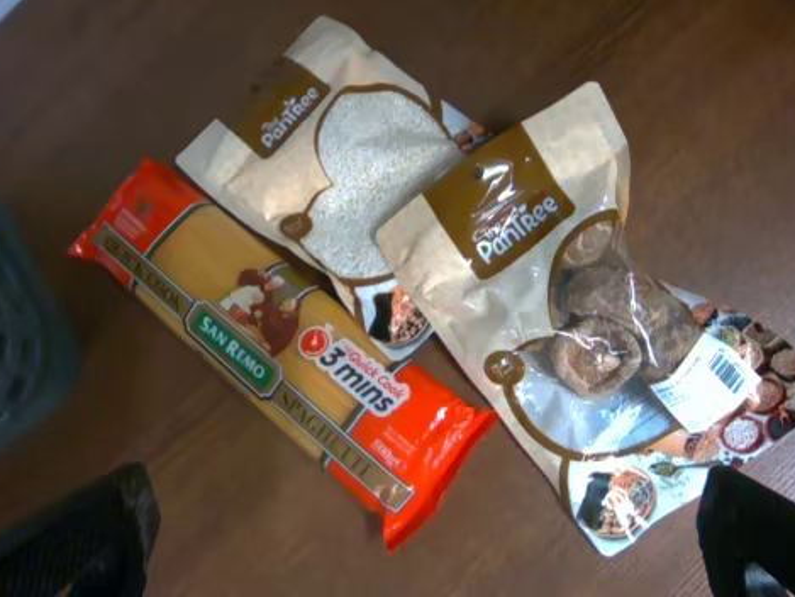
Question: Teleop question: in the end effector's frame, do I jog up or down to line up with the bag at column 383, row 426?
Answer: down

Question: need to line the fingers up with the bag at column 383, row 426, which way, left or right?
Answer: left

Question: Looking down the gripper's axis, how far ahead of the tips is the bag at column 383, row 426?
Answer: about 18.3 centimeters

